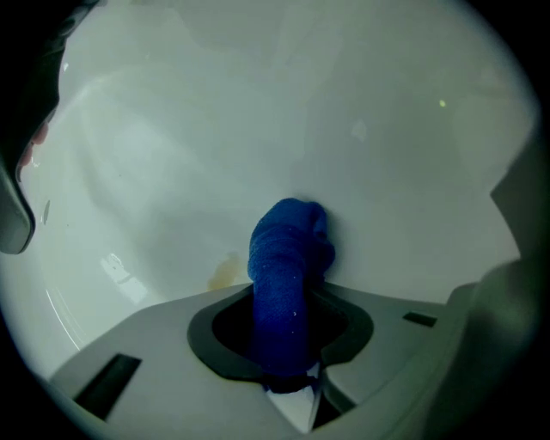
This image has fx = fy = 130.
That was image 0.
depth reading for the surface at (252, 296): 8 centimeters
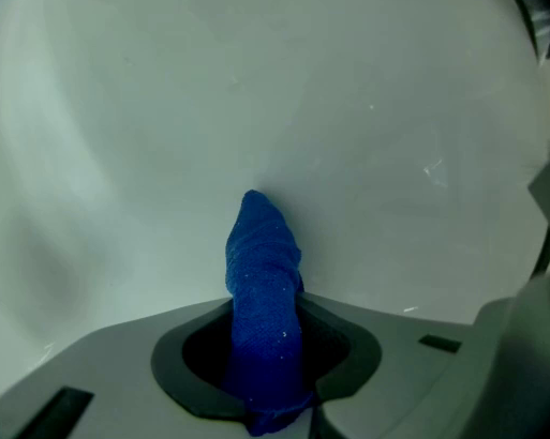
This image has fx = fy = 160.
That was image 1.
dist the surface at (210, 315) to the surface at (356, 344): 7 centimeters
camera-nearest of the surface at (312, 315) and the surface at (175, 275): the surface at (312, 315)
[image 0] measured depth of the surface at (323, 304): 7 centimeters
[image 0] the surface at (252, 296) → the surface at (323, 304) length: 5 centimeters
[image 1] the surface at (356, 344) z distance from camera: 5 centimeters
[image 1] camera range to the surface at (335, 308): 8 centimeters
